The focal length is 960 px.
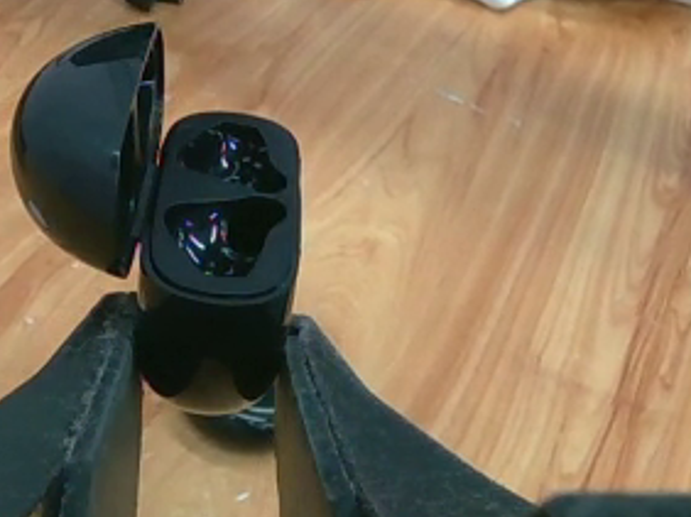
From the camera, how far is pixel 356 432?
9.6 centimetres

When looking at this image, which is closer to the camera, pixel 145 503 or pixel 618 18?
pixel 145 503

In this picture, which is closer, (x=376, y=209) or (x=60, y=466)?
(x=60, y=466)

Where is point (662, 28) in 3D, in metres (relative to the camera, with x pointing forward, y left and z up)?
(0.527, -0.166, 0.123)

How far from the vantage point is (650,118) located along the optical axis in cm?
47.0

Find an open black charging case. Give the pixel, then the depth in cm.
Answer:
[204,253], 12.0 cm

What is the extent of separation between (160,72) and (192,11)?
337 millimetres

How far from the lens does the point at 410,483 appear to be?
83 mm

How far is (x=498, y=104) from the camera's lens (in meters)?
0.454

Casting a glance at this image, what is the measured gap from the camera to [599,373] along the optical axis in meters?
0.361

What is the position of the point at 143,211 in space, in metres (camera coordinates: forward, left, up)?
(0.120, 0.026, 0.006)

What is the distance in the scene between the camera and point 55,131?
112 mm

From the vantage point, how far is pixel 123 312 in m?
0.135

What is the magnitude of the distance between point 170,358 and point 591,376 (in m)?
0.264

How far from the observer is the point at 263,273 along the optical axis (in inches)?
4.62

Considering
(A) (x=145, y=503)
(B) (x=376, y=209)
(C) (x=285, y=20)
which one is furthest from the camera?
(C) (x=285, y=20)

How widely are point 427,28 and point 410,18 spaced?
1.1 cm

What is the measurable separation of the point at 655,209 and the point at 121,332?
344 millimetres
